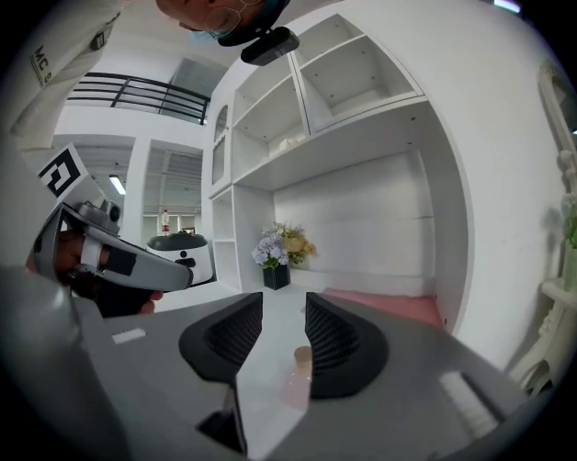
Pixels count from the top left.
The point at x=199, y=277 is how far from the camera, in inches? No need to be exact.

32 inches

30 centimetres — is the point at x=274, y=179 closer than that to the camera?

Nope

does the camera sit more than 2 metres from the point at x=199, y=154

Nope

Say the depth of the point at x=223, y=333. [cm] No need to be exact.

6 centimetres

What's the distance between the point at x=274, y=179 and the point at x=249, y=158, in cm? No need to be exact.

17 centimetres

